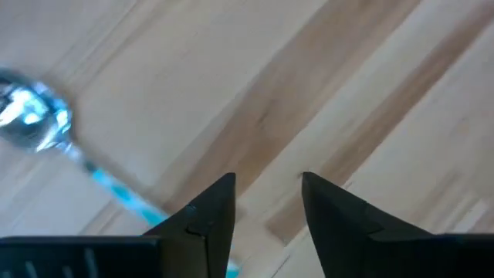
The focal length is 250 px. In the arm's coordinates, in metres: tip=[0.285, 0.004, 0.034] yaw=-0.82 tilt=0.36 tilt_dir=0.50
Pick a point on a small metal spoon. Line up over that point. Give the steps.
Small metal spoon: at (35, 111)
Spot straight below the gripper: (258, 172)
Offset right in the image ~ -0.120 m
Offset up in the image ~ 0.035 m
Image right, in the arm's axes = (cos(yaw), sin(yaw)) = (cos(-0.82), sin(-0.82)) = (0.682, -0.731)
Image up, in the arm's axes = (-sin(yaw), cos(yaw)) = (0.731, 0.682)
Move = offset right * image right + offset up * image up = -0.120 * (0.682, -0.731) + 0.035 * (0.731, 0.682) = (-0.056, 0.112) m
New position = tip + move = (0.285, 0.004) + (-0.056, 0.112) = (0.229, 0.116) m
Length of the move = sqrt((-0.056)**2 + 0.112**2) = 0.125 m
Lined up before the move (within 0.02 m)? 0.125 >= 0.02, so no
